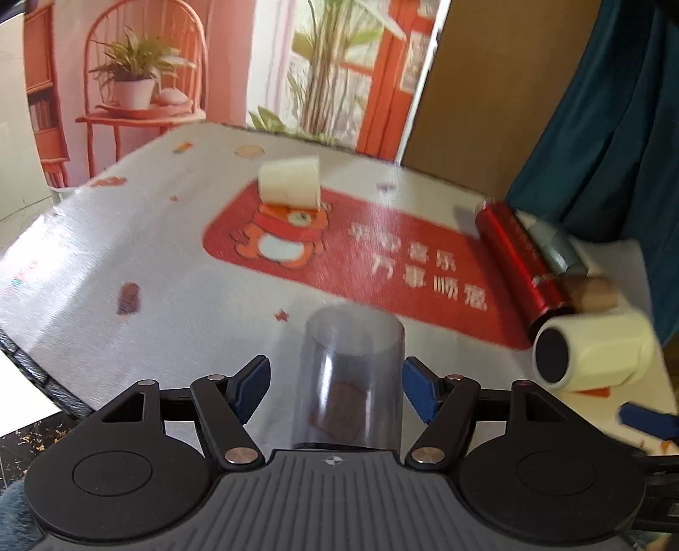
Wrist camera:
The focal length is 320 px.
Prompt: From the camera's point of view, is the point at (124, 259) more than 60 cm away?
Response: No

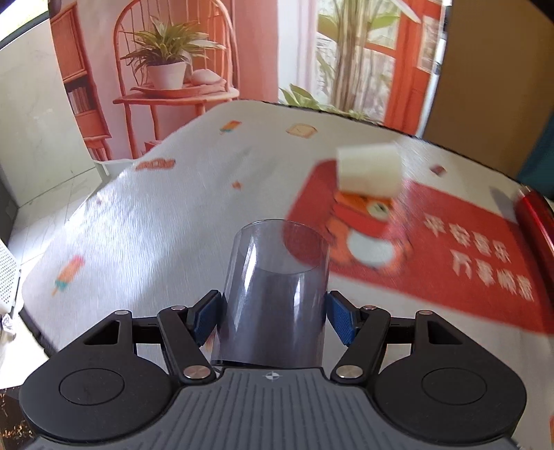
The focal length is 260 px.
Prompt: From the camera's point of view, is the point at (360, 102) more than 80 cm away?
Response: No

